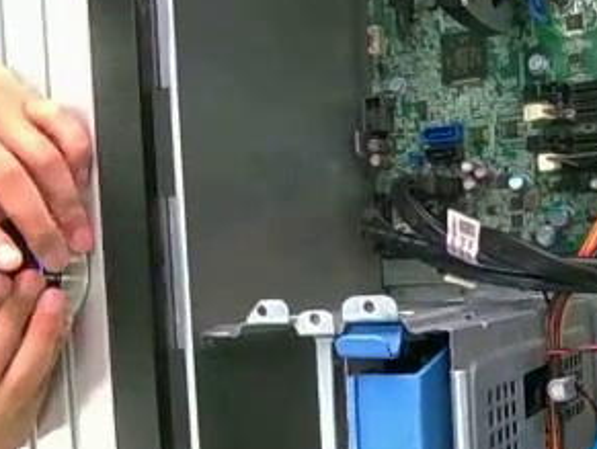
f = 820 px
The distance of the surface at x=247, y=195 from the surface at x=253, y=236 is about 1.4 centimetres.
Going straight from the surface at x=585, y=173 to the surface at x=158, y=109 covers 17.4 centimetres.
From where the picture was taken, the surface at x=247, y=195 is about 28.5 centimetres away.
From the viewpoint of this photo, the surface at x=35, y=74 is 54.9 centimetres away.
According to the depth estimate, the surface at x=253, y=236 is 28.6 centimetres from the camera.
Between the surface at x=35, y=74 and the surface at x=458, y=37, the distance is 30.1 centimetres.
